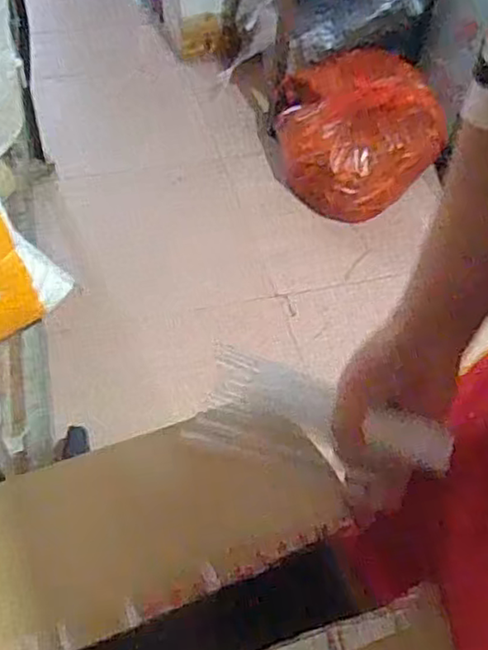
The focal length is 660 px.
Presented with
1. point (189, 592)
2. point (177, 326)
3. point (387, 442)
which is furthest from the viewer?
point (177, 326)

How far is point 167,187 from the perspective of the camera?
65.86 inches

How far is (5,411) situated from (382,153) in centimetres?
116.2

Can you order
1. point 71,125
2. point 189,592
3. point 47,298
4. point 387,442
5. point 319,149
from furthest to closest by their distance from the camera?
1. point 71,125
2. point 319,149
3. point 47,298
4. point 387,442
5. point 189,592

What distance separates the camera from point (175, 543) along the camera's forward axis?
1.553 feet

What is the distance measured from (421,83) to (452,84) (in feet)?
0.238

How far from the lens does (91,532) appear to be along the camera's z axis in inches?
18.37

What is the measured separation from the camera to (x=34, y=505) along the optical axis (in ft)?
1.515

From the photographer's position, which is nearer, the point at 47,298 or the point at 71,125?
the point at 47,298

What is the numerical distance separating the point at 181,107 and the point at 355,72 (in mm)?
558

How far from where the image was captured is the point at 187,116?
6.408 ft

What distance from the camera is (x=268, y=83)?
1.855 m

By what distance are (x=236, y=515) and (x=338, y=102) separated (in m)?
1.330

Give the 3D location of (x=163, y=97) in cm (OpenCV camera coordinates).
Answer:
(-24.2, -68.8, 195.8)

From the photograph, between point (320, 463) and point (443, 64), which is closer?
point (320, 463)

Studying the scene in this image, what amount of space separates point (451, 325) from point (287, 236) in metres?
1.157

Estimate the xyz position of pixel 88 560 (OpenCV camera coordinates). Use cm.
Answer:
(-10.7, 16.1, 46.0)

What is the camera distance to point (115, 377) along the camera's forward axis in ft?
4.475

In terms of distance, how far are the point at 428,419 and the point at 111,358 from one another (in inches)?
38.62

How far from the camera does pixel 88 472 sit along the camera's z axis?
0.476m

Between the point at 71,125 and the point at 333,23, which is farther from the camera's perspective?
the point at 71,125

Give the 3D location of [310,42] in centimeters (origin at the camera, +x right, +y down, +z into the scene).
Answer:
(17.5, -74.9, 172.6)

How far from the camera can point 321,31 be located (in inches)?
67.57
